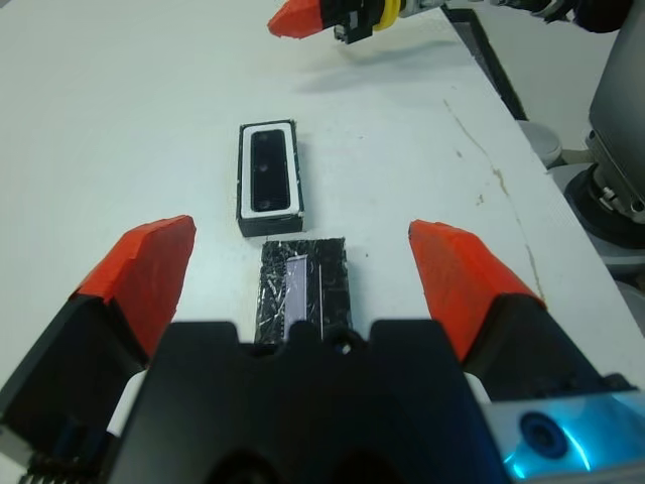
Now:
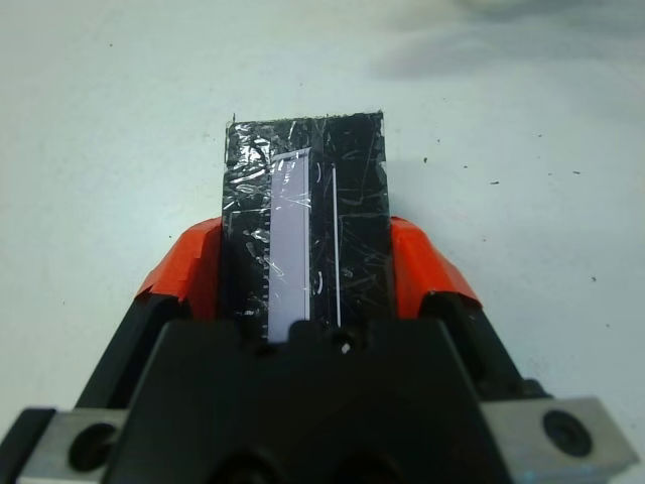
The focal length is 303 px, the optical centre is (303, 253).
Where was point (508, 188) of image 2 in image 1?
[360, 134]
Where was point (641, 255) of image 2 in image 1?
[415, 152]
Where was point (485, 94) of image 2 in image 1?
[355, 99]
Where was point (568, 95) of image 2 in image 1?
[394, 96]
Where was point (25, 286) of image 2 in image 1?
[134, 191]
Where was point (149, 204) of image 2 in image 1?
[194, 154]
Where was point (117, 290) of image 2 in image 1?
[182, 187]
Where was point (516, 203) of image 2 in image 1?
[363, 139]
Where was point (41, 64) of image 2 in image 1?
[122, 98]
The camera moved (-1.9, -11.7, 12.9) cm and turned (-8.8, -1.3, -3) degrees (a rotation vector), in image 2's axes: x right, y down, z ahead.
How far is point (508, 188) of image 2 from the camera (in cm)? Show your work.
In image 1: (360, 134)
Lens distortion: small
Corrected for the turn = (360, 134) rotated by (8.8, 1.3, 3) degrees = (380, 79)
Parallax in x = 380 − 508 = -128 px
Pixels from centre = 380 − 303 = 77 px
Depth = (focal length × move right − pixels from centre × move ahead) / parallax = (303 × (-1.9) − 77 × 12.9) / (-128) = (-575.7 − 993.3) / (-128) = -1569 / (-128) = 12.3 cm
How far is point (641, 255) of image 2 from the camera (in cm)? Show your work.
In image 1: (415, 152)
Lens distortion: too large to triangulate
Depth ≈ 10.6 cm
